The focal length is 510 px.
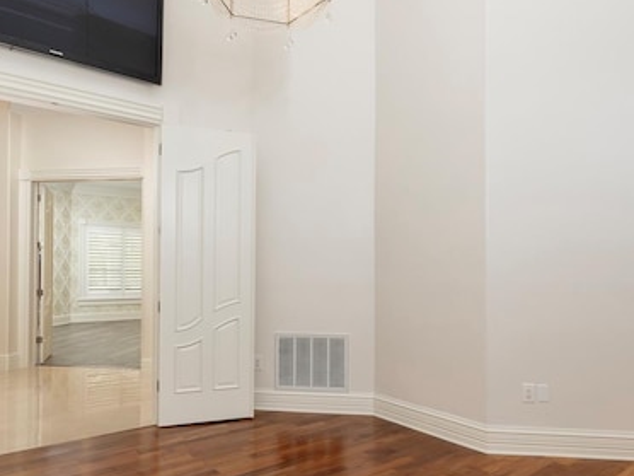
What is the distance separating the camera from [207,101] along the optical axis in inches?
178

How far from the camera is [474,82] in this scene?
371 centimetres

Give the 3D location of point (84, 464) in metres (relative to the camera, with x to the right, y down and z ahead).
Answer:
(-1.48, 1.44, 3.14)

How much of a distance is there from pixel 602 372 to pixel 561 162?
1437 mm

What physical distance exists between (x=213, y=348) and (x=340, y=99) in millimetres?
2406

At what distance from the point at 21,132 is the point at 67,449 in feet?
15.1

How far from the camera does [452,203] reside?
3796 millimetres

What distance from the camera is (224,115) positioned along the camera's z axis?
15.1ft

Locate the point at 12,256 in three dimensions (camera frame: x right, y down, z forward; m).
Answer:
(-3.78, 0.25, 6.30)

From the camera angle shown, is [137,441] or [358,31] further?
[358,31]

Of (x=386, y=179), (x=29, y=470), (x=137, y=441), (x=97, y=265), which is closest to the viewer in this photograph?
(x=29, y=470)

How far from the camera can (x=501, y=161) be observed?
3585 mm

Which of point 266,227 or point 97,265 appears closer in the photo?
point 266,227

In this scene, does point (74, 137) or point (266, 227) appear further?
point (74, 137)

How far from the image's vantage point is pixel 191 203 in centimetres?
416

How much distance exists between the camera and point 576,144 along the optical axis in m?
3.51

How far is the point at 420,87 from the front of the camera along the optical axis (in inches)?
162

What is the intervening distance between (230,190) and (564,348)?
9.17 feet

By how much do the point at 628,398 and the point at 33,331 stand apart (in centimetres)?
649

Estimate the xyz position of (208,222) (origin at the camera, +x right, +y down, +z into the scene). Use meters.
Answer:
(-0.89, -0.12, 4.20)

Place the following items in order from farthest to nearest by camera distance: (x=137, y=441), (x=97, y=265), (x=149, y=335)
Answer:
(x=97, y=265) → (x=149, y=335) → (x=137, y=441)

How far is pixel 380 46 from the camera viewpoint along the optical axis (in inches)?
178

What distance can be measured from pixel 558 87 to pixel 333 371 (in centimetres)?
278
